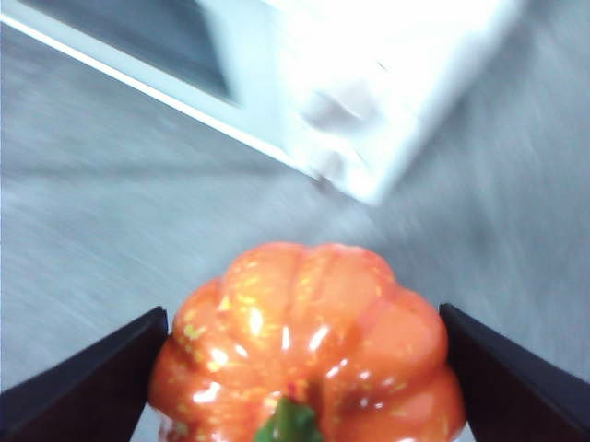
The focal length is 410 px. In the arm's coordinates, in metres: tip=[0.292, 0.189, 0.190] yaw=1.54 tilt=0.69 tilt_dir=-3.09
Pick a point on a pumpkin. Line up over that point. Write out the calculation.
Pumpkin: pixel (308, 354)
Spot straight below the gripper: (305, 319)
Gap right in the picture ≈ 0.002 m
Gap up in the picture ≈ -0.010 m
Picture right, in the arm's axes = (cos(yaw), sin(yaw)) = (cos(1.54), sin(1.54)) = (0.031, 1.000)
Picture up, in the arm's axes = (-sin(yaw), cos(yaw)) = (-1.000, 0.031)
Move = gap right × picture right + gap up × picture up = 0.002 × (0.031, 1.000) + (-0.010) × (-1.000, 0.031) = (0.010, 0.002) m
New position = tip + move = (0.292, 0.189) + (0.010, 0.002) = (0.302, 0.191) m
Length of the move = √(0.010² + 0.002²) = 0.010 m
Already lined up (within 0.02 m)? 0.010 < 0.02, so yes
